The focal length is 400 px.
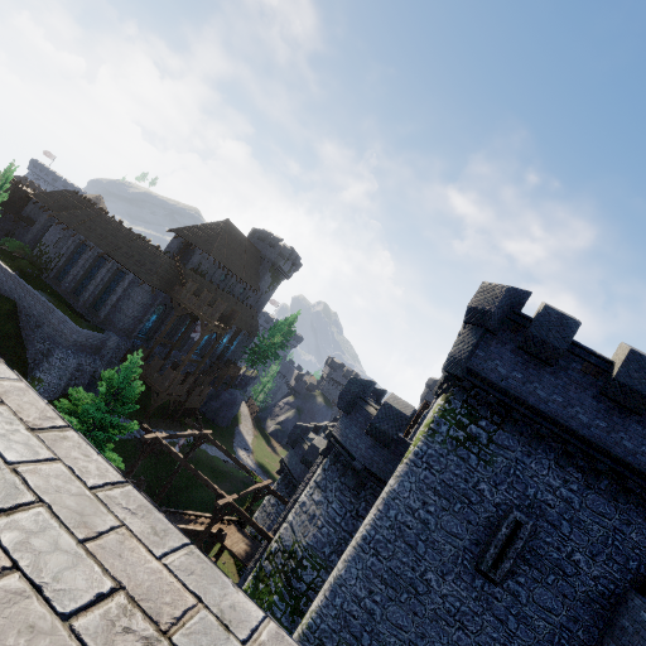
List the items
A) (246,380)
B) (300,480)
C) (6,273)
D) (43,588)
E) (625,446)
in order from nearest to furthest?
1. (43,588)
2. (625,446)
3. (300,480)
4. (6,273)
5. (246,380)

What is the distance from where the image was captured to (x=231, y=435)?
60288mm

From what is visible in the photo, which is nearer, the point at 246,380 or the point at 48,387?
the point at 48,387

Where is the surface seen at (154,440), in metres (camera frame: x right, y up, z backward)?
(-10.35, -7.24, -25.39)

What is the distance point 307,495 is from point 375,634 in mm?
7990

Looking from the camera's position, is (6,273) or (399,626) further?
(6,273)

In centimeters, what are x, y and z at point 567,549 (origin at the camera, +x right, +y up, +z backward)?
(818, -757, -1351)

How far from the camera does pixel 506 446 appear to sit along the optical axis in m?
14.6

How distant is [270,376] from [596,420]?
66.8 meters

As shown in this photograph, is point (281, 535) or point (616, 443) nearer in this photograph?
point (616, 443)

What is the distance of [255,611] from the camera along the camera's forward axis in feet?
4.76

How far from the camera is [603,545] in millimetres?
13291

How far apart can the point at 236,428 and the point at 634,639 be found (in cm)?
5835

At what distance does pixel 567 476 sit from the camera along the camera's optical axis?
13944 millimetres

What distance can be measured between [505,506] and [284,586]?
11499 millimetres

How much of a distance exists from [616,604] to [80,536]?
57.3 ft

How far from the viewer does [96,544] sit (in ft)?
4.26

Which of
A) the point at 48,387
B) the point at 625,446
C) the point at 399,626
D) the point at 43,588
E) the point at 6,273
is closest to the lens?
the point at 43,588

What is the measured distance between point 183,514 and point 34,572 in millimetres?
31181

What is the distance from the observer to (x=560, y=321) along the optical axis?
14117 mm

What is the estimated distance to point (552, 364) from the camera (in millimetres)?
14109

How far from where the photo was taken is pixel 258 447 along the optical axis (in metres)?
62.9

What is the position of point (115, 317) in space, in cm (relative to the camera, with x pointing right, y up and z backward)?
(-2022, 59, -4001)
